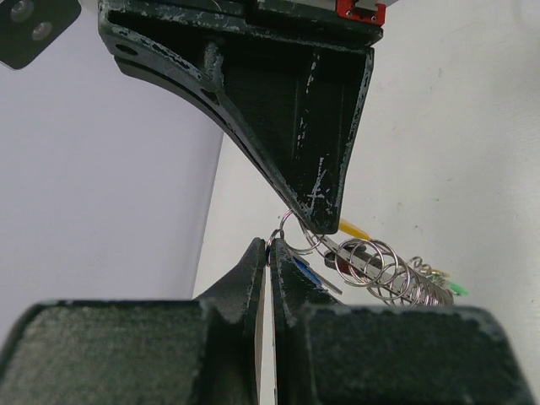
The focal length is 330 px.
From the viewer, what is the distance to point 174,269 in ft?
2.416

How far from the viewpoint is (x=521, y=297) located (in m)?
0.328

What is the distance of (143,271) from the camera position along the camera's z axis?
0.685 m

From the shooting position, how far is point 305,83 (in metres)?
0.136

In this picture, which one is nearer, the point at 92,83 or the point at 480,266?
the point at 480,266

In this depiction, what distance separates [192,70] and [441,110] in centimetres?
44.1

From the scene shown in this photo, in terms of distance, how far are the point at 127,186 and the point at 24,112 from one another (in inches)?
8.62

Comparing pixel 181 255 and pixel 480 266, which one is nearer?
pixel 480 266

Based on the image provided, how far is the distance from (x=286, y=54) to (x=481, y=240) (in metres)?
0.348

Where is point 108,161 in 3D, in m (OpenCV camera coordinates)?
(-0.332, -0.091, 0.675)

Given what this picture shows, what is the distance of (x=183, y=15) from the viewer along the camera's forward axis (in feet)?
0.360

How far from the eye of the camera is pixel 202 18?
11.2 centimetres

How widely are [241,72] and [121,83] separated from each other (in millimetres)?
709

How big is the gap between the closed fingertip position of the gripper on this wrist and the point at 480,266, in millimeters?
319

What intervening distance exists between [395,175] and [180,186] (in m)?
0.502

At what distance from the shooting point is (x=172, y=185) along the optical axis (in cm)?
77.2

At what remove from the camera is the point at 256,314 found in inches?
2.66

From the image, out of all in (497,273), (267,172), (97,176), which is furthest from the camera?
(97,176)

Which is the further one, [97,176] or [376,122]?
[97,176]

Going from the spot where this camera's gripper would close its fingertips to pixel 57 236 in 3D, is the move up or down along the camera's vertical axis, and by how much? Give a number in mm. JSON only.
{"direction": "down", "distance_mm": 37}

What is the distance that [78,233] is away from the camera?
61.2 centimetres

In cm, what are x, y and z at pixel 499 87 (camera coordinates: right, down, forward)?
(28.9, -15.0, 41.4)

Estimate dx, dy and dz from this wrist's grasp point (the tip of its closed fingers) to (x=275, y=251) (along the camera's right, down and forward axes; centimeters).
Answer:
(0.2, -0.1, -2.5)

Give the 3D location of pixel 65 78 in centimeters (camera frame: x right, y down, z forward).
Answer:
(-40.4, -25.0, 64.4)

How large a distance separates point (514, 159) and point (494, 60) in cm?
14.9

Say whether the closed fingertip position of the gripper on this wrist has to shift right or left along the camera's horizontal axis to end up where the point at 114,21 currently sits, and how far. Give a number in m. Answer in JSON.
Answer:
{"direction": "left", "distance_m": 0.051}

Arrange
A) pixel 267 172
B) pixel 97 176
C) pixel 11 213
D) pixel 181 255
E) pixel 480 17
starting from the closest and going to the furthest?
pixel 267 172 < pixel 480 17 < pixel 11 213 < pixel 97 176 < pixel 181 255
